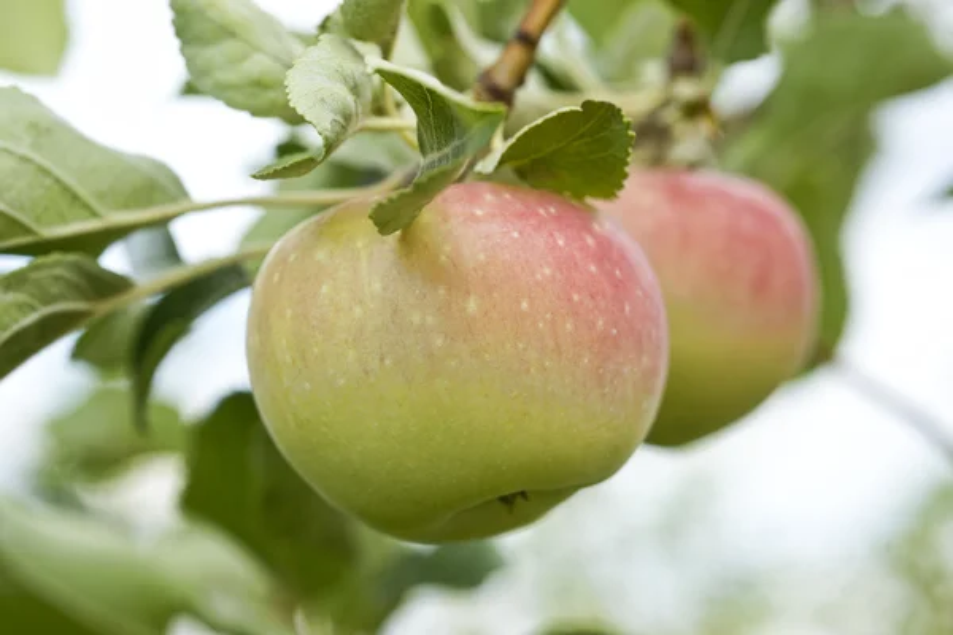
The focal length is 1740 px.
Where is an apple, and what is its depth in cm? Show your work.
Pixel: (456, 357)
Edges: (250, 377), (666, 338)
Size in the image = √((666 − 250)² + (377 − 338)²) = 418 px
Real size ≈ 6.9 cm
Distance from the camera = focal length × real size ÷ size in the image = 1740 × 6.9 ÷ 418 = 28.7 cm
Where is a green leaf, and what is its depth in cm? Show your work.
Pixel: (264, 499)
Edges: (200, 424), (334, 581)
Size in the image = √((334 − 200)² + (581 − 424)²) = 206 px
Real size ≈ 5.0 cm
Distance from the camera = focal length × real size ÷ size in the image = 1740 × 5.0 ÷ 206 = 42.2 cm
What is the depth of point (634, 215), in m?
0.364
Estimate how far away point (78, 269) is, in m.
0.317
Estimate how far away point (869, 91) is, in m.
0.443
